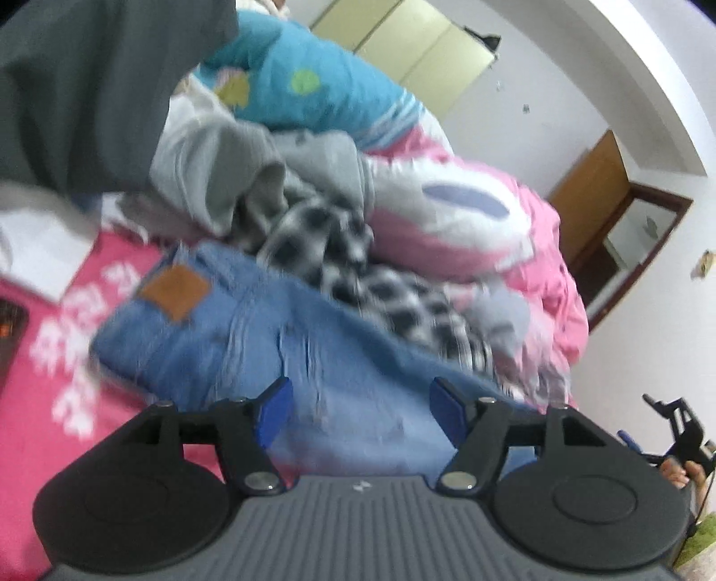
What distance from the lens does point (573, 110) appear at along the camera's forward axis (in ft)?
6.494

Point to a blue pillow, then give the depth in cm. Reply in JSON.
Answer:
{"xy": [308, 90], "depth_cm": 46.0}

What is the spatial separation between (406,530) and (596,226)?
3.194 meters

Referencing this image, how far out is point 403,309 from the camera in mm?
440

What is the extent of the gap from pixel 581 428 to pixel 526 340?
56.7cm

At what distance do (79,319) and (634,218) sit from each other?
362.0 centimetres

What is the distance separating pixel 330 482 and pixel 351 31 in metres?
2.336

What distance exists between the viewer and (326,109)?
0.500m

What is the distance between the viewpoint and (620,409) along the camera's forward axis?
139.9cm

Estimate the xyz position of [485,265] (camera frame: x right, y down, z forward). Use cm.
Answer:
(23.4, -7.5, 58.8)

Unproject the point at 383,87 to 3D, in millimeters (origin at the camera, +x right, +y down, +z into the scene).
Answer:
(45, -424, 548)

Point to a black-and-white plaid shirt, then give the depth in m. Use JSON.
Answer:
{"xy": [340, 250], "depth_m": 0.417}

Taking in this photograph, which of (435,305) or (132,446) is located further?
(435,305)

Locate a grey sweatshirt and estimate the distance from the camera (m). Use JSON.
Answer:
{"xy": [224, 169], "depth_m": 0.278}

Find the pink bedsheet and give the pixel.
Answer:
(49, 358)

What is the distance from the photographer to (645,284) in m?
1.651

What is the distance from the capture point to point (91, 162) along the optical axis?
16.4cm

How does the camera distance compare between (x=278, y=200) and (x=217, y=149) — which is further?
(x=278, y=200)

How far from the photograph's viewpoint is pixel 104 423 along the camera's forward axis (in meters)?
0.137

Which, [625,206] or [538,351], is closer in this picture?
[538,351]

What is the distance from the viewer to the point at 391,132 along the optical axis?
61.1 centimetres
